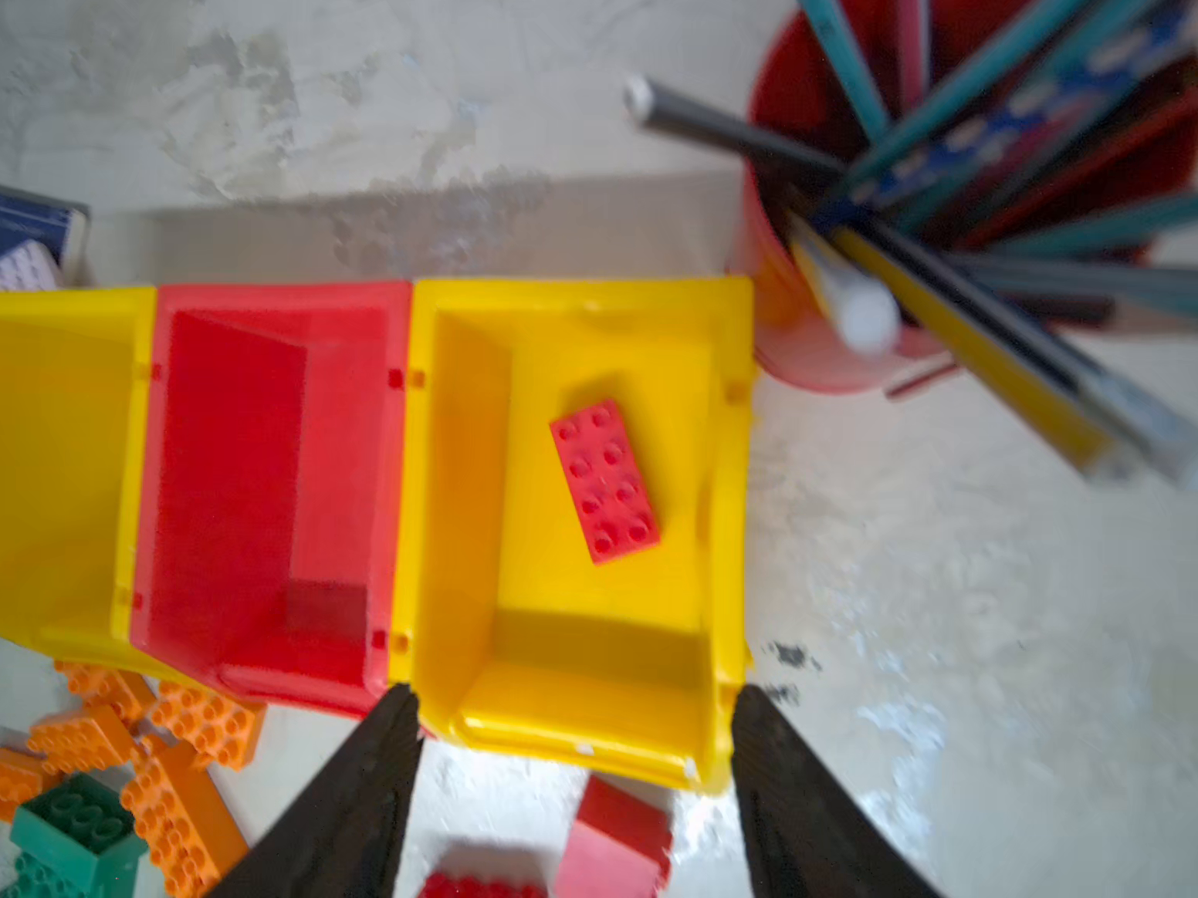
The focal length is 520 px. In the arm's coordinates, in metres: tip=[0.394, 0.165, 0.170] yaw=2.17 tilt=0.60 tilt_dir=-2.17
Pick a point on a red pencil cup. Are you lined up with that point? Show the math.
Red pencil cup: at (796, 102)
Where the gripper would land if lowered vertically: (649, 573)
Offset right in the picture ~ 0.054 m
Offset up in the picture ~ 0.141 m
Picture right, in the arm's axes = (cos(yaw), sin(yaw)) = (cos(2.17), sin(2.17)) = (-0.564, 0.826)
Picture up, in the arm's axes = (-sin(yaw), cos(yaw)) = (-0.826, -0.564)
Move = offset right * picture right + offset up * picture up = 0.054 * (-0.564, 0.826) + 0.141 * (-0.826, -0.564) = (-0.147, -0.035) m
Target = tip + move = (0.394, 0.165) + (-0.147, -0.035) = (0.247, 0.130) m
Distance to move = sqrt((-0.147)**2 + (-0.035)**2) = 0.151 m
Lined up (within 0.02 m)? 0.151 >= 0.02, so no
